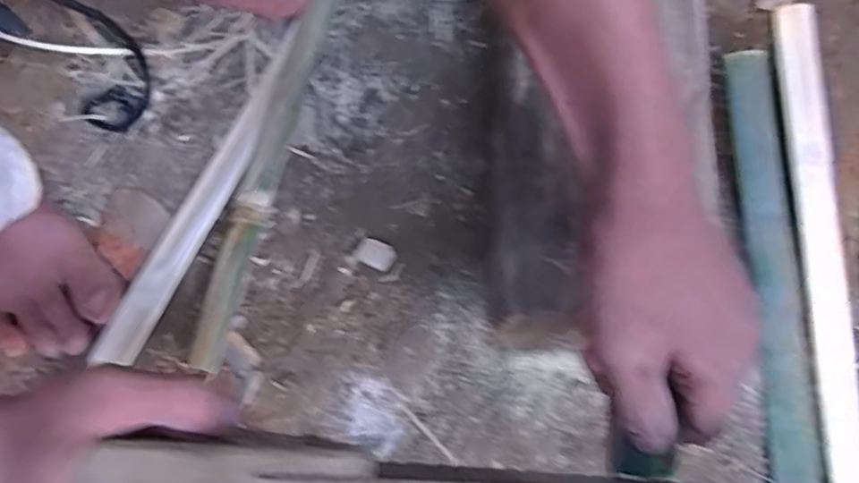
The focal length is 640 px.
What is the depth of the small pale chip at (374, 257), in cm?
44.6
